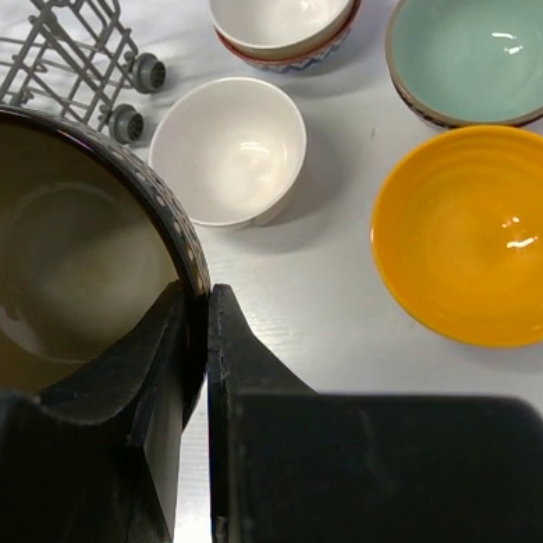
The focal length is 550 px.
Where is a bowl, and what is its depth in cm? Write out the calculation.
Position in the image: (493, 226)
Opposite edges: (493, 127), (493, 345)
Span in pixels = 345 − 127 = 218 px
Actual span ≈ 12.5 cm
Depth = focal length × actual span ÷ span in pixels = 550 × 12.5 ÷ 218 = 31.5 cm
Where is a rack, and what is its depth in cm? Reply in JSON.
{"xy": [45, 31], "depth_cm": 35.9}
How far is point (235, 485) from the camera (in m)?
0.030
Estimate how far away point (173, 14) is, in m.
0.524
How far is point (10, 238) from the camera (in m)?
0.185
